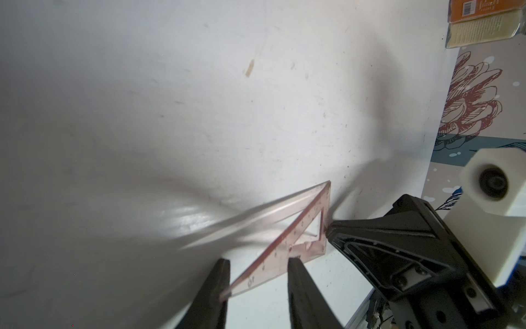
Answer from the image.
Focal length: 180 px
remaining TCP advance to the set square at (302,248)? Around 0.039 metres
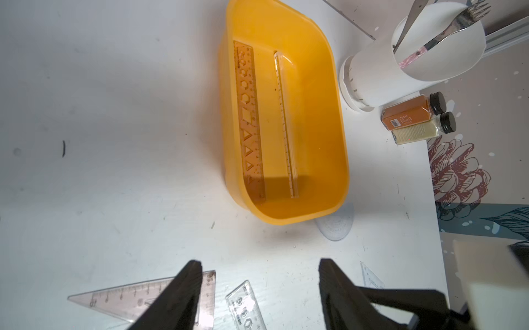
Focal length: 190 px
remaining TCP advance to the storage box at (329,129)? Around 0.203 metres
